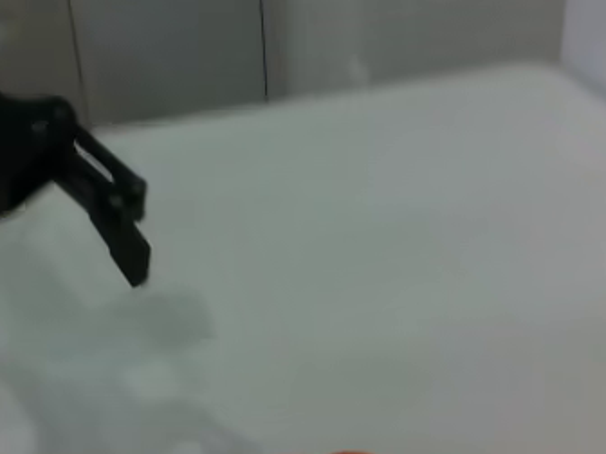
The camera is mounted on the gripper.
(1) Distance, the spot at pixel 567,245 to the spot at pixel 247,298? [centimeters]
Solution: ~18.4 centimeters
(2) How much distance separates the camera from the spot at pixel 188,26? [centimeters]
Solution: It's roughly 148.5 centimeters from the lens.
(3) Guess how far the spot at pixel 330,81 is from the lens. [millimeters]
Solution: The spot at pixel 330,81 sits about 1336 millimeters away.
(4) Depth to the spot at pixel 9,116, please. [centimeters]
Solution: Roughly 35.8 centimeters.
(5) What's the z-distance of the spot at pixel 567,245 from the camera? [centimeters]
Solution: Looks like 62.8 centimeters.
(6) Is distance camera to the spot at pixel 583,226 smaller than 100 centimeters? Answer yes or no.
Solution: Yes
